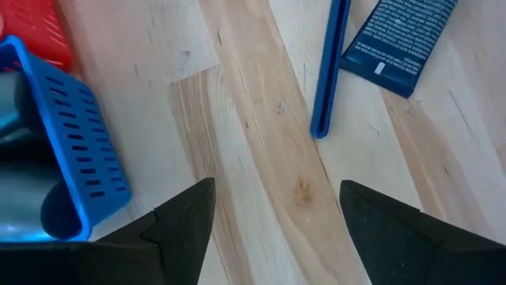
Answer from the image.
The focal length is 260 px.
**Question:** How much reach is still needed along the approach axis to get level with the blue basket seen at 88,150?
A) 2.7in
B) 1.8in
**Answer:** B) 1.8in

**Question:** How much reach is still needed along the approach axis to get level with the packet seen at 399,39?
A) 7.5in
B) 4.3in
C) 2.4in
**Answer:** C) 2.4in

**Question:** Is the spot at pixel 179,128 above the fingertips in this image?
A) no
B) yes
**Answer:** B) yes

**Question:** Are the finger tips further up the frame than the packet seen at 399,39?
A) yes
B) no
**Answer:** B) no

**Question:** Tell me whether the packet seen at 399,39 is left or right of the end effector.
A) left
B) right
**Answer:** B) right

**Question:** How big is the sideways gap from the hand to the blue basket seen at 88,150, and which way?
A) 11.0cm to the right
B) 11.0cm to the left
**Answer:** B) 11.0cm to the left

